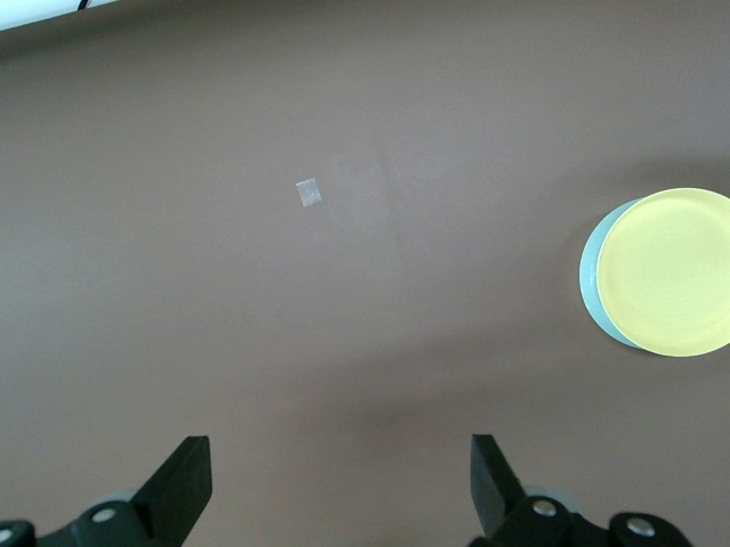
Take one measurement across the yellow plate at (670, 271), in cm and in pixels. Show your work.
True size ≈ 18.4 cm
Edges: (663, 192), (663, 353)
Size in pixels = 353 − 192 = 161 px
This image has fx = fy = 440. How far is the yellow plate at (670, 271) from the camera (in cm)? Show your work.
Distance = focal length × true size ÷ size in pixels = 440 × 18.4 ÷ 161 = 50.3 cm
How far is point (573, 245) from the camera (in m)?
0.52
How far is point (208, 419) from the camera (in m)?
0.56
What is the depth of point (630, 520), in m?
0.10
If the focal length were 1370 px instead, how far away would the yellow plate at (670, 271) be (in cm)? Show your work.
Distance = focal length × true size ÷ size in pixels = 1370 × 18.4 ÷ 161 = 156.6 cm
